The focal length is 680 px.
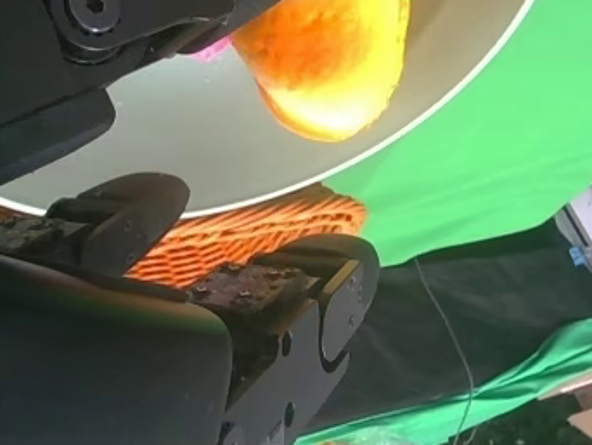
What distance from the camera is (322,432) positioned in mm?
978

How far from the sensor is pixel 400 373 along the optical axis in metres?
1.043

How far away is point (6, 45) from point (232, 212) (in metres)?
0.231

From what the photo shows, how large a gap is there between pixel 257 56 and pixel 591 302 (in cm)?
112.4

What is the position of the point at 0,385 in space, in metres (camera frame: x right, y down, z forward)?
(-0.026, 0.014, 0.058)

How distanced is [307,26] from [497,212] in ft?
1.690

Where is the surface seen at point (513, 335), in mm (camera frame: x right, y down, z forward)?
(343, 176, 1113)

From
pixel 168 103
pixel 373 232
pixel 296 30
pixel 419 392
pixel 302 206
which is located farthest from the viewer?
pixel 419 392

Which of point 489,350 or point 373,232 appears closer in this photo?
point 373,232

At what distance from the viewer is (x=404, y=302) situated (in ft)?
3.582

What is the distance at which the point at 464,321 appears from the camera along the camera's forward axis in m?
1.103

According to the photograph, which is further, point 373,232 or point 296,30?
point 373,232

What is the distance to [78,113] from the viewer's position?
8.2cm

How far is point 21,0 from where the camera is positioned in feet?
0.242

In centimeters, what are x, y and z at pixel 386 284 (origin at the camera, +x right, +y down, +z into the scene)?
(14.2, 9.7, 109.6)

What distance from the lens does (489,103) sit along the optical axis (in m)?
0.464

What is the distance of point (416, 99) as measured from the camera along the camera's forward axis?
0.907ft

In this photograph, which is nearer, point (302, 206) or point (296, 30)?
point (296, 30)

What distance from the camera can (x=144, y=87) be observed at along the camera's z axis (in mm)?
277

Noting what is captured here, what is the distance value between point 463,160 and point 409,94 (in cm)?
26.5

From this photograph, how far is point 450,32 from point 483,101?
0.207 metres

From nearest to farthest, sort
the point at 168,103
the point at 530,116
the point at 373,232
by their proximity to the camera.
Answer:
the point at 168,103
the point at 530,116
the point at 373,232

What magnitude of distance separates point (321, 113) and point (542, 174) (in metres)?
0.468
